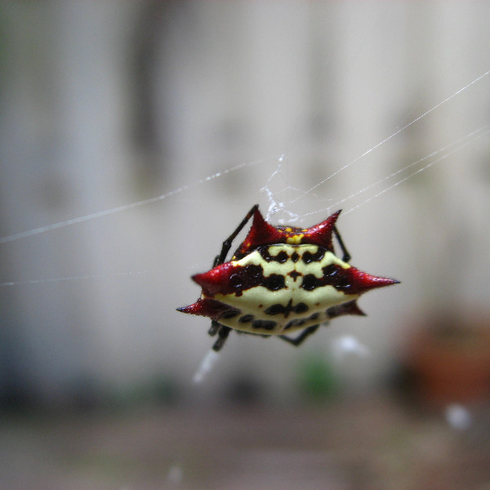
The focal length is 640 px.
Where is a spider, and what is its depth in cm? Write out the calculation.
Position in the image: (280, 281)
Edges: (177, 309), (398, 281)
Size in pixels = sqrt((398 - 177)^2 + (309 - 281)^2) = 223 px
Physical size ≈ 1.2 cm
Depth = focal length * physical size / size in pixels = 640 * 1.2 / 223 = 3.4 cm
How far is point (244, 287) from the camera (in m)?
0.034
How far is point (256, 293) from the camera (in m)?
0.034
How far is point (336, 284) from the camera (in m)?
0.035
